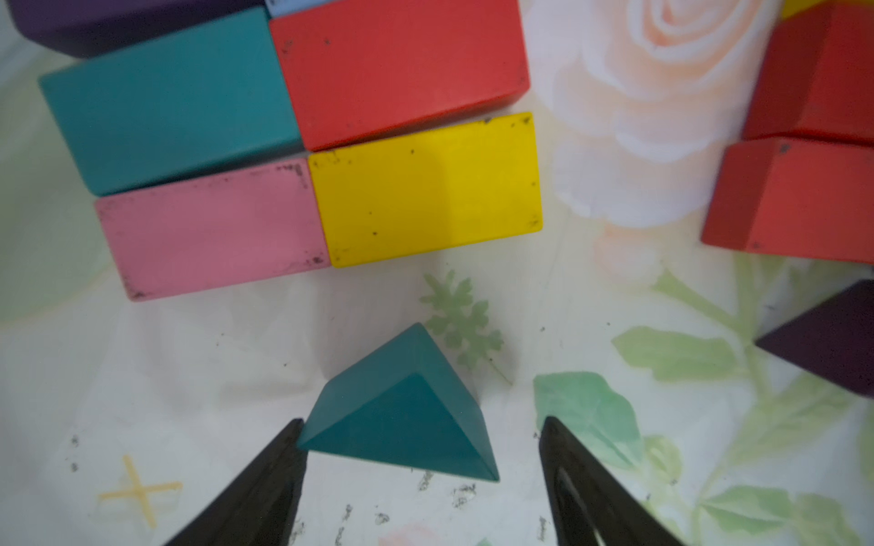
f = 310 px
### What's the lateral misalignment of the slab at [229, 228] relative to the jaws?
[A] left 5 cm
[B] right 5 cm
A

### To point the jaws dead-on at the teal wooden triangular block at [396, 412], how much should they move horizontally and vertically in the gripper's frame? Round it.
left 1 cm, up 2 cm

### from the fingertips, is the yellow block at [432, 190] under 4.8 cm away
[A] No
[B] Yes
A

